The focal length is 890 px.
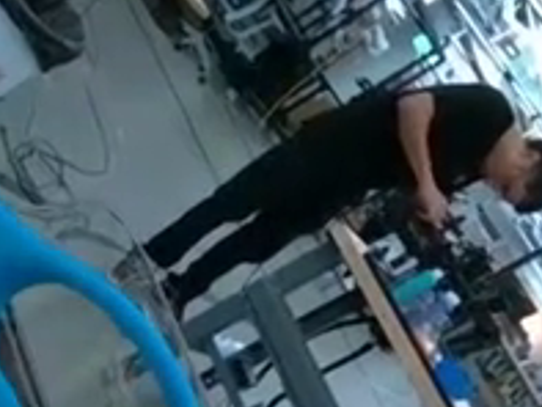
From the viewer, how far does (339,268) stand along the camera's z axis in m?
2.98

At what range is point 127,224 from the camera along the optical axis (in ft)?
12.03

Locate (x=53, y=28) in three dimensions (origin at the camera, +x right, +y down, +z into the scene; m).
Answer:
(-0.523, -0.415, 2.129)

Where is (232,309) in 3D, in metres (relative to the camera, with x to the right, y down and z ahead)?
(-0.130, 0.340, 2.846)

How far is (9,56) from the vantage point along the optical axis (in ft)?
6.81

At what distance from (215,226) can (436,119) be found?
851mm

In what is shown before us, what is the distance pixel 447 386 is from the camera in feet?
8.76

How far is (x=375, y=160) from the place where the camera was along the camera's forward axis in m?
2.94

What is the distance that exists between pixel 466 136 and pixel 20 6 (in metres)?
1.45

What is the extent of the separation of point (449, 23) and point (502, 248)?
7.221ft

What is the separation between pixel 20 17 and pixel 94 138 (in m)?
1.92

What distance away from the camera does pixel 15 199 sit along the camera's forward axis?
2778mm

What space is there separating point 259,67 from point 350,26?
0.57m

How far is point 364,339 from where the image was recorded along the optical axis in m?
3.35

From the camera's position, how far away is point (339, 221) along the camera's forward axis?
278.3 cm

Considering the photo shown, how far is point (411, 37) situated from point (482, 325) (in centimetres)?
266.3

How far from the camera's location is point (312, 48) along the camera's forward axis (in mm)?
5442

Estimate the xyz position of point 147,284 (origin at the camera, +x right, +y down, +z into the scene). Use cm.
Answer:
(-46.9, 30.4, 330.4)
